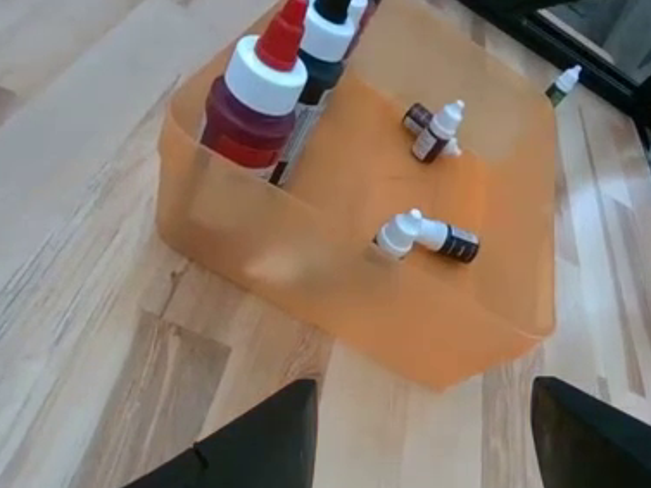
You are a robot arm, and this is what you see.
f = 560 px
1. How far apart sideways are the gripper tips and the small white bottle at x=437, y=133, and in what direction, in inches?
From here, 1.1 in right.
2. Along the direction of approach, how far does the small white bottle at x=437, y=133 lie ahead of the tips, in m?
Roughly 0.304 m ahead of the tips.
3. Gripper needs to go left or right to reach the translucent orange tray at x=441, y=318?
Right, judging by the image.
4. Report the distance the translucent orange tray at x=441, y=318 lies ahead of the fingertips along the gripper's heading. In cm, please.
About 12.7 cm.
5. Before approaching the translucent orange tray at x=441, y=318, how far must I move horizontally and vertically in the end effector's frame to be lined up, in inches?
Go 0.6 in right and 1.2 in down.
